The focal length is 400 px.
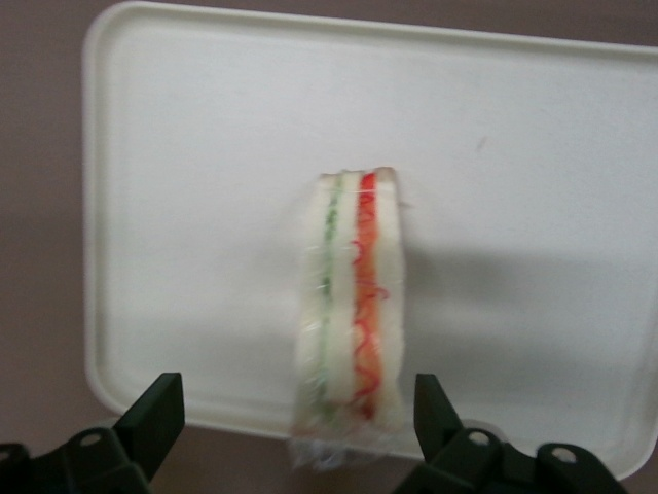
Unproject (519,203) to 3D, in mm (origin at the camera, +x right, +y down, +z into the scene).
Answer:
(115, -30, 242)

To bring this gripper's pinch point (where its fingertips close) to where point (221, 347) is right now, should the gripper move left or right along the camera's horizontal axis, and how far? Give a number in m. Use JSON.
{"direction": "left", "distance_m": 0.064}

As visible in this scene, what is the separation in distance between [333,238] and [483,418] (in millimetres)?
171

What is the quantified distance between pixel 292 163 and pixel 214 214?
61mm

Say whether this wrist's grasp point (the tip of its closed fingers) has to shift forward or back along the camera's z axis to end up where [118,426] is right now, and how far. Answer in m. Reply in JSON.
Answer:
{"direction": "back", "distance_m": 0.050}

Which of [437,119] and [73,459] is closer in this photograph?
[73,459]

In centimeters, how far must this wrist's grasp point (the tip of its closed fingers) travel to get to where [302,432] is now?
6.5

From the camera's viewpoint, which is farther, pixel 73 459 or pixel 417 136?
pixel 417 136

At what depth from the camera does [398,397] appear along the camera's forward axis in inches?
7.73

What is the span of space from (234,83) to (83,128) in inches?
4.17

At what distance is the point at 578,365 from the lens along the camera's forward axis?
10.15 inches

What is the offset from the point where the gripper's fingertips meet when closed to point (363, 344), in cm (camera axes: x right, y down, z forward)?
(2.8, -0.8, 3.1)

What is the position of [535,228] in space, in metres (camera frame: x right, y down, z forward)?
(0.125, -0.014, 0.244)

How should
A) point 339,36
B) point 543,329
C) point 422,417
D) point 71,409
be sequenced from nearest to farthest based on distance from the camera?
point 422,417
point 339,36
point 543,329
point 71,409

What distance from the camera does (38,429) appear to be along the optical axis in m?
0.304

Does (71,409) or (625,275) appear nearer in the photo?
(625,275)

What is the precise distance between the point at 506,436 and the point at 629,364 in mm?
92

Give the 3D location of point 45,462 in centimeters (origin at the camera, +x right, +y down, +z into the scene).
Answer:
(-7.4, 5.4, 10.3)

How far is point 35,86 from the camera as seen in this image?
0.256 meters

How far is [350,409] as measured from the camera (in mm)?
199

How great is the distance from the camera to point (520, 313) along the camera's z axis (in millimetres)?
255

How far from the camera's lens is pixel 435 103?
23.6 cm

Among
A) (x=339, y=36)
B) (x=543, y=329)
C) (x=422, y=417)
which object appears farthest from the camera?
(x=543, y=329)

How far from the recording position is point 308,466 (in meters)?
0.291

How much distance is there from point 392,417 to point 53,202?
258 millimetres

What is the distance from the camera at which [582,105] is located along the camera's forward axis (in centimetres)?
23.0

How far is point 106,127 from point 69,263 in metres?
0.099
